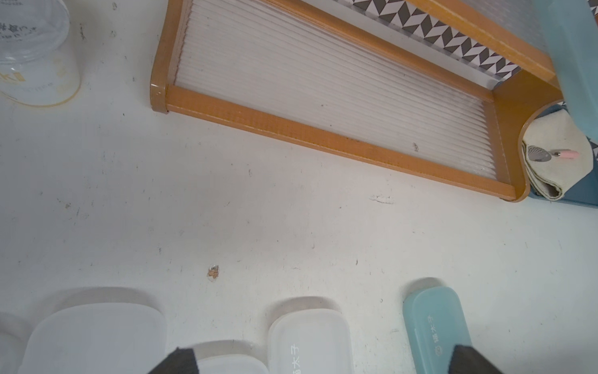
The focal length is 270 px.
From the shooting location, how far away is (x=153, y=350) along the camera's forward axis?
0.654 ft

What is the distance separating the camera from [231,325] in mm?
227

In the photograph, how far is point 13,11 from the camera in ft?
0.603

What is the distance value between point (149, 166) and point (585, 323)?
2.172ft

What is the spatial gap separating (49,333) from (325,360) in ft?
0.690

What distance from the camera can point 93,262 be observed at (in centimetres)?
20.6

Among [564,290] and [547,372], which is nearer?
[547,372]

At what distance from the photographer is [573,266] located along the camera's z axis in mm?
450

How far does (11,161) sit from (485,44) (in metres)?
0.375

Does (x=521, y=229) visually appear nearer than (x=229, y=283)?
No

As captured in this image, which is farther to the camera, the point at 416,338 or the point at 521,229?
the point at 521,229

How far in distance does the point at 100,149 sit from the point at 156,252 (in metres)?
0.095

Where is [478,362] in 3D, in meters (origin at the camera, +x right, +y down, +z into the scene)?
(0.054, 0.049, 0.078)

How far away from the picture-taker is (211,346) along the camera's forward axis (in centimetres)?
21.6

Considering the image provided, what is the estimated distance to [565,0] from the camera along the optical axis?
26.5cm

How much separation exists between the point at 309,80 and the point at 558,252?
50.0 cm

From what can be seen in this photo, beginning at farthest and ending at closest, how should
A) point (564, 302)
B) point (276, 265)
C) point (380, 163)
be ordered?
point (564, 302) > point (380, 163) > point (276, 265)

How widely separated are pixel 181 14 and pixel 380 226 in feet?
0.956

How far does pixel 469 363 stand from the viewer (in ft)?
0.243

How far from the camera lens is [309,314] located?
0.833ft

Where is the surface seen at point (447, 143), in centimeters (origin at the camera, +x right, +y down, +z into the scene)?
(22.0, -6.0, 39.4)

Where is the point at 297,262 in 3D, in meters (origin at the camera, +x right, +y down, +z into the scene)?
(0.000, 0.072, 0.269)

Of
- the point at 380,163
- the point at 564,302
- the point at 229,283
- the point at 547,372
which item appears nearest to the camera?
the point at 229,283
